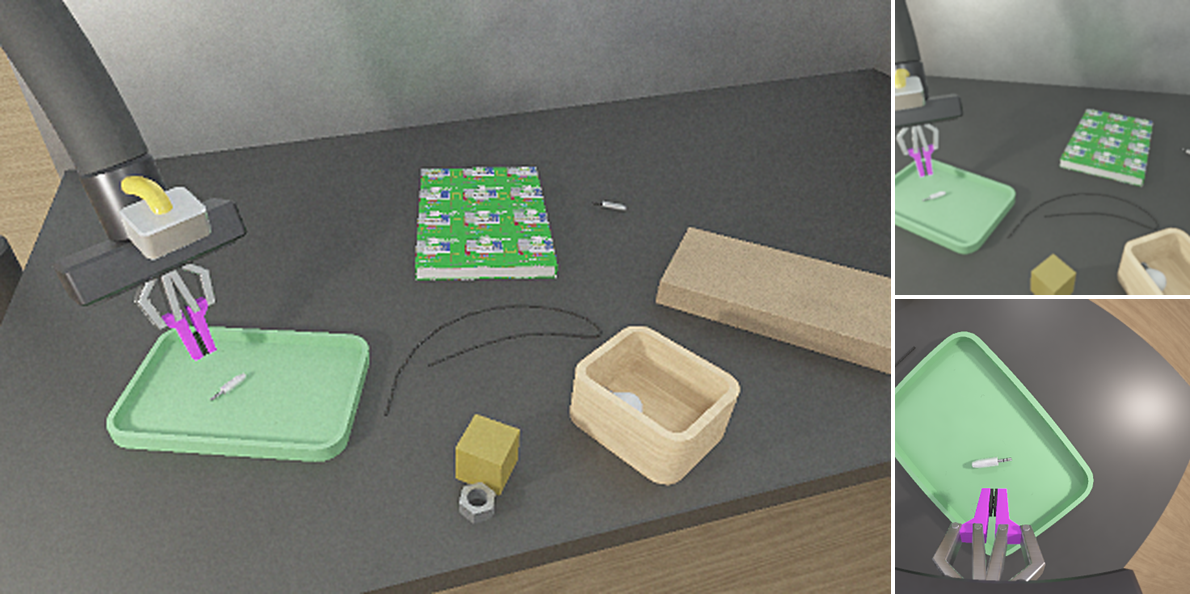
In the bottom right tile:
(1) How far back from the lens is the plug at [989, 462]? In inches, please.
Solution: 7.3 inches
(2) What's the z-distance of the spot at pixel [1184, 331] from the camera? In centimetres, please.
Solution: 100.7 centimetres
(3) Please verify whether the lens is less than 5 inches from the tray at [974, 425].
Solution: no
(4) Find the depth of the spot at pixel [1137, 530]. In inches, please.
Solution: 9.4 inches
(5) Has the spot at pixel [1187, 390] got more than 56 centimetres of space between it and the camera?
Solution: no
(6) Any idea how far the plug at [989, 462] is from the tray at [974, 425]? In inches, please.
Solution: 1.5 inches
